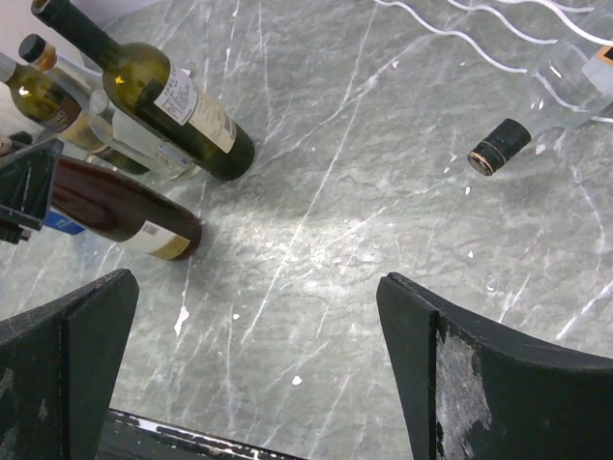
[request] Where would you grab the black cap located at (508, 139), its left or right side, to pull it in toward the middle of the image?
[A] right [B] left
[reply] B
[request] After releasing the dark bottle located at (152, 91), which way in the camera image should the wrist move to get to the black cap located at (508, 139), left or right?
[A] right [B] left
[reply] A
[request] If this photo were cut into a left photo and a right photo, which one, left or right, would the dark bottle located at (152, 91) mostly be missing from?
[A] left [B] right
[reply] B
